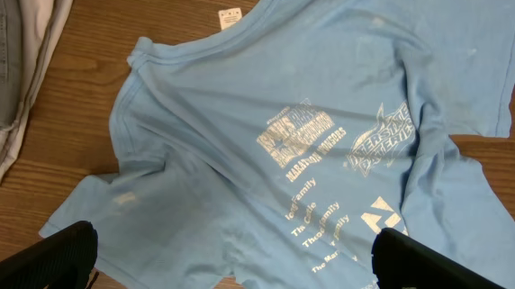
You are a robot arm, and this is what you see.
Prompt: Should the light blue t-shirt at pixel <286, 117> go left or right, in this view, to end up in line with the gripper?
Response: Left.

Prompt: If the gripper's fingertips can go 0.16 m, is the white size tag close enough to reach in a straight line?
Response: No.

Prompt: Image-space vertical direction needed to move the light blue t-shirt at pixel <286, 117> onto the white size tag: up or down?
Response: Up.

